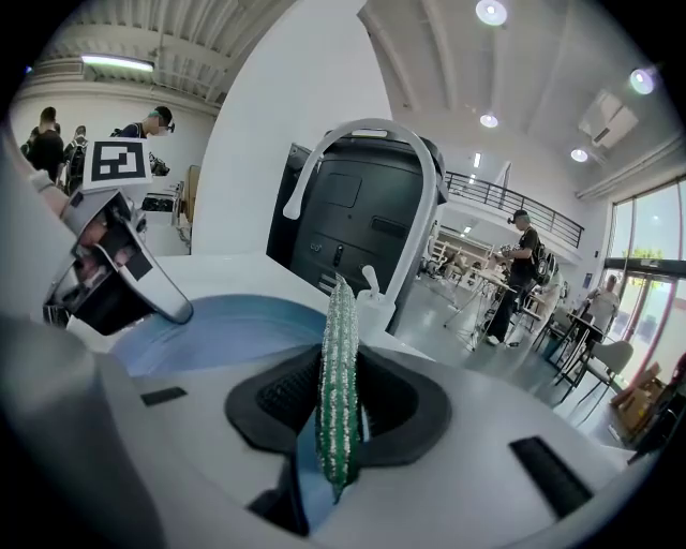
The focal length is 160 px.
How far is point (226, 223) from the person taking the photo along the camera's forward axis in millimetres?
457

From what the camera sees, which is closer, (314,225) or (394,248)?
(394,248)

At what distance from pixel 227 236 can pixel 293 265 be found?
32.4 cm

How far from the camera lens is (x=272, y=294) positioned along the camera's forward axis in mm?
356

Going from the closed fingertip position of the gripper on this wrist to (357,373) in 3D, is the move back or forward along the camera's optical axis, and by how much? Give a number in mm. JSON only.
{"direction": "back", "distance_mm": 22}

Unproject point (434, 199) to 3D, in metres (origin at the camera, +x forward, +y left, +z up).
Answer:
(0.513, -0.329, 0.248)

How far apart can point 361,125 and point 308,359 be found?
280 mm

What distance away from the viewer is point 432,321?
1724 millimetres

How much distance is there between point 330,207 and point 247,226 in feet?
1.055

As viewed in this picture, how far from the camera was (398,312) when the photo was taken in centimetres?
62.2

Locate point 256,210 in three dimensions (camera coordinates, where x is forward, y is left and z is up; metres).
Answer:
(0.505, 0.303, 0.202)

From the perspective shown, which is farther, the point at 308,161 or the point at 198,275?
the point at 198,275

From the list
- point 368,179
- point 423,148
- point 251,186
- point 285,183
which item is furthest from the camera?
point 285,183

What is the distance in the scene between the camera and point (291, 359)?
80 mm

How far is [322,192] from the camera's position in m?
0.632

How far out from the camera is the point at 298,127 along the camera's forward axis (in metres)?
0.459

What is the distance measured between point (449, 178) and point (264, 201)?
234.62 inches

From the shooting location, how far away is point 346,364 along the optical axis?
0.085 metres

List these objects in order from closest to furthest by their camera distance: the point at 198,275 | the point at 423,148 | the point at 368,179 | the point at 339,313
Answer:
the point at 339,313 → the point at 423,148 → the point at 198,275 → the point at 368,179

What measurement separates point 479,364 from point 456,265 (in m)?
3.885

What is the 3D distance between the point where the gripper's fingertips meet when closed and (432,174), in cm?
20.5

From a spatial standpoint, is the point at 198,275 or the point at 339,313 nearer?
the point at 339,313

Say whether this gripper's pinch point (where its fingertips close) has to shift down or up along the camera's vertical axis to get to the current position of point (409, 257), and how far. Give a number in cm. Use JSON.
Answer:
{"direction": "up", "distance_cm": 6.6}

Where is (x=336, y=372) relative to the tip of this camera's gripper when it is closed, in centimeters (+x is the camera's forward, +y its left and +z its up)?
(-2.6, -0.3, -0.5)

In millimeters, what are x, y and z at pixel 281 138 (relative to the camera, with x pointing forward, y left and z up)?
(446, 215, 447)

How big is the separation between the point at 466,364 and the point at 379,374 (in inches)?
63.43

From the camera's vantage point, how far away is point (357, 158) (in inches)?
21.51
